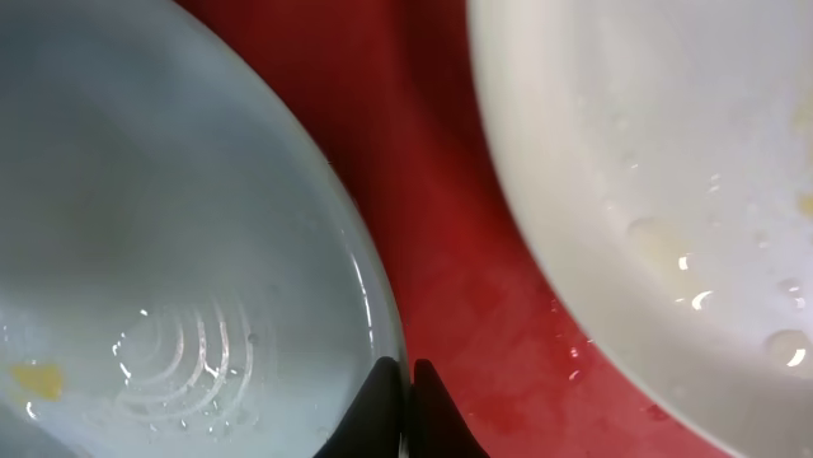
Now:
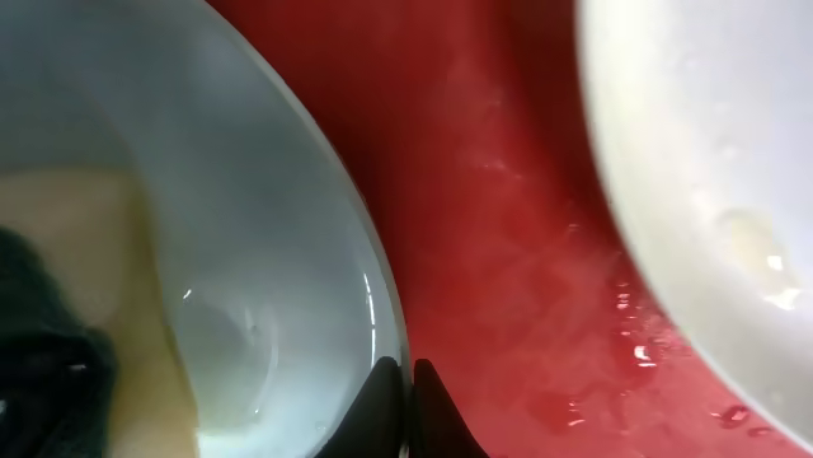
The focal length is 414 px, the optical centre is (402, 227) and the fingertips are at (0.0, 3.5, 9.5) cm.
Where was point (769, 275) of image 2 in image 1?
[677, 275]
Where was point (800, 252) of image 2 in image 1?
[703, 254]
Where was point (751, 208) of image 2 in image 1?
[656, 216]
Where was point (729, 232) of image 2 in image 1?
[639, 239]
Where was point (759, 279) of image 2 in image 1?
[668, 280]
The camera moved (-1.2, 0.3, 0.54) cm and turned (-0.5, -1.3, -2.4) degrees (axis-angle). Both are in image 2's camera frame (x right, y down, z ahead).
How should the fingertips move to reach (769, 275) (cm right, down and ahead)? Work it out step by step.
Match in image 1: (677, 275)
Lens distortion: small
Corrected for the turn = (677, 275) rotated by (0.5, 1.3, 2.4) degrees = (688, 284)
Disparity in x = 688 - 769 = -81 px
Pixels from centre = 688 - 402 = 286 px
Depth = (focal length * move right - pixels from centre * move ahead) / disparity = (414 * (-1.2) - 286 * 0.54) / (-81) = (-496.8 - 154.44) / (-81) = -651.24 / (-81) = 8.0 cm
Right of the camera = (x - centre x) * depth / focal length = (769 - 402) * 8.0 / 414 = 7.1 cm
Down from the camera = (y - centre y) * depth / focal length = (275 - 227) * 8.0 / 414 = 0.9 cm
From the fingertips = (right, down, depth) - fingertips = (7.1, 0.9, 8.0) - (0.0, 3.5, 9.5) = (7.1, -2.6, -1.5) cm
Between the fingers? no
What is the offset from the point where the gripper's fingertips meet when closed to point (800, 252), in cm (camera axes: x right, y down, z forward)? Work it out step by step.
Match in image 1: (703, 254)
Lens distortion: small
Corrected for the turn = (703, 254) rotated by (0.5, 1.3, 2.4) degrees = (716, 264)
Disparity in x = 716 - 800 = -84 px
Pixels from centre = 716 - 402 = 314 px
Depth = (focal length * move right - pixels from centre * move ahead) / disparity = (414 * (-1.2) - 314 * 0.54) / (-84) = (-496.8 - 169.56) / (-84) = -666.36 / (-84) = 7.9 cm
Right of the camera = (x - centre x) * depth / focal length = (800 - 402) * 7.9 / 414 = 7.6 cm
Down from the camera = (y - centre y) * depth / focal length = (252 - 227) * 7.9 / 414 = 0.5 cm
From the fingertips = (right, down, depth) - fingertips = (7.6, 0.5, 7.9) - (0.0, 3.5, 9.5) = (7.6, -3.0, -1.6) cm
Between the fingers? no
